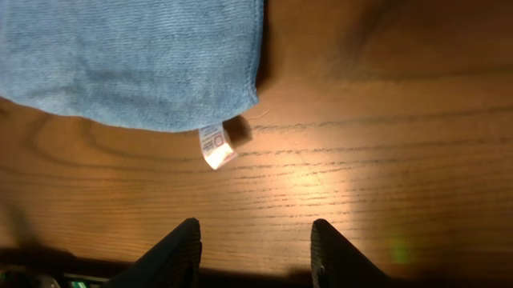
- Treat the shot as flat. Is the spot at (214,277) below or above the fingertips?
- Below.
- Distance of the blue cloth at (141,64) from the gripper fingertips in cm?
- About 16.1 centimetres.
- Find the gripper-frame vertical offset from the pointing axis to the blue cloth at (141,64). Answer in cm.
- 4.4 centimetres up.
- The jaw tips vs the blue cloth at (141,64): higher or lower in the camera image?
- Lower.
